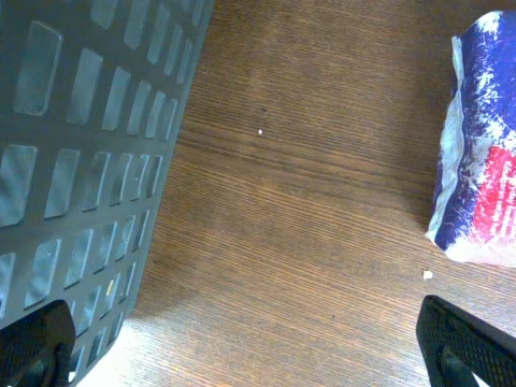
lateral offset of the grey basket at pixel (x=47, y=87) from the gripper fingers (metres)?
Left by 0.064 m
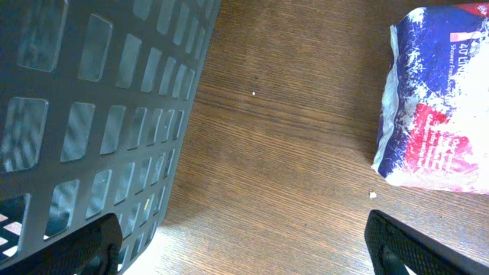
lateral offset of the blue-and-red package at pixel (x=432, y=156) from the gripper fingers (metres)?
Right by 0.133 m
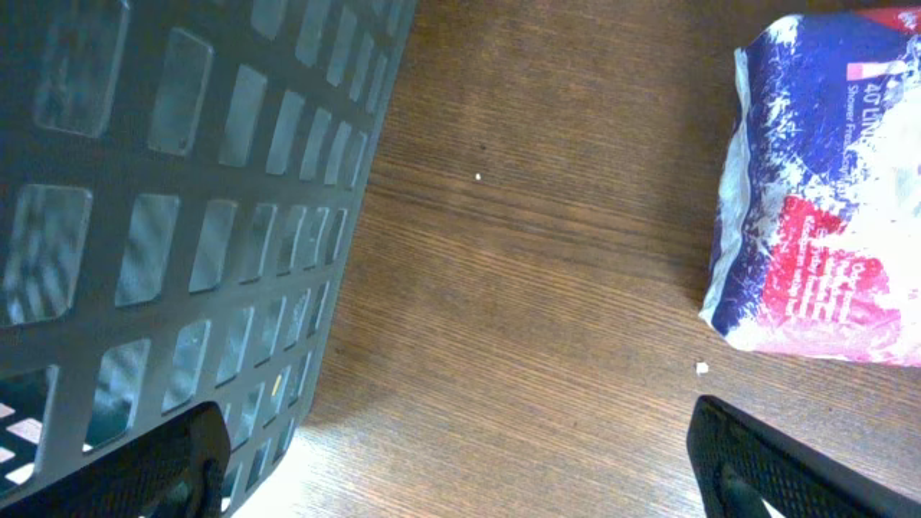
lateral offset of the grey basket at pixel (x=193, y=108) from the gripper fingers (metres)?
Left by 0.064 m
